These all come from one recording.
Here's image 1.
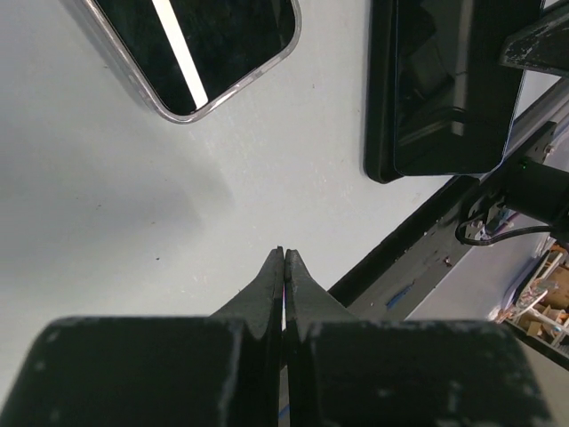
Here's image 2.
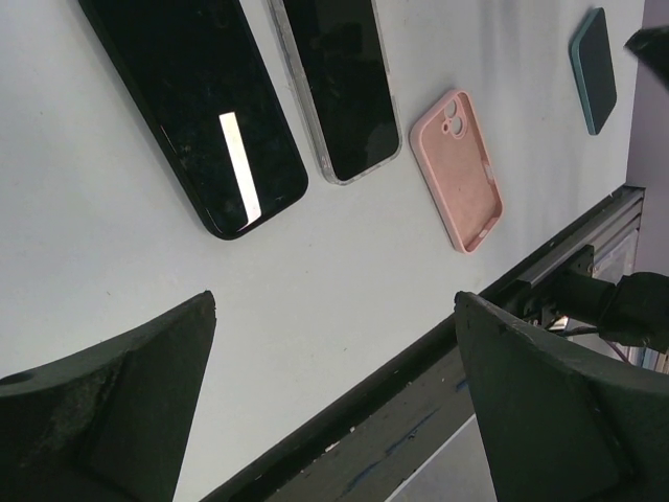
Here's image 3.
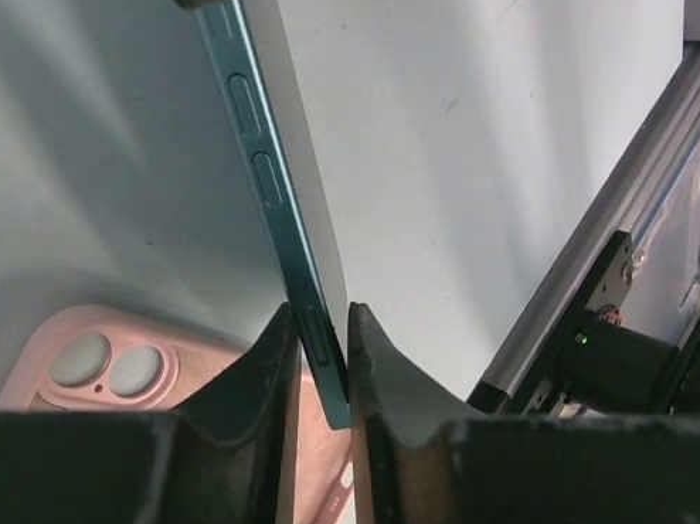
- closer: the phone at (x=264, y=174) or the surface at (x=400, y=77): The phone at (x=264, y=174).
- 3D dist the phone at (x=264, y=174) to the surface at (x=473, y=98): 0.16 m.
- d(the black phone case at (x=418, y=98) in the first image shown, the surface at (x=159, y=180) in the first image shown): 0.16 m.
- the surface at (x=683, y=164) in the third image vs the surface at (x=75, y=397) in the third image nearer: The surface at (x=75, y=397) in the third image.
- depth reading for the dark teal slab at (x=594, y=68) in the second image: 0.50 m.
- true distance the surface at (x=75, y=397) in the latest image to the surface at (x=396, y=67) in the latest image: 0.15 m.
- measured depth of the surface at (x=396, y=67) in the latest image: 0.20 m.
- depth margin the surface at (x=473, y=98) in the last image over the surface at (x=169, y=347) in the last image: 0.08 m.
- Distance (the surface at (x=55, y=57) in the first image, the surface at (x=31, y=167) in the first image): 0.04 m.
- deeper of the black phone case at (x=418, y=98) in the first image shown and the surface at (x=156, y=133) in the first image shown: The black phone case at (x=418, y=98) in the first image shown.
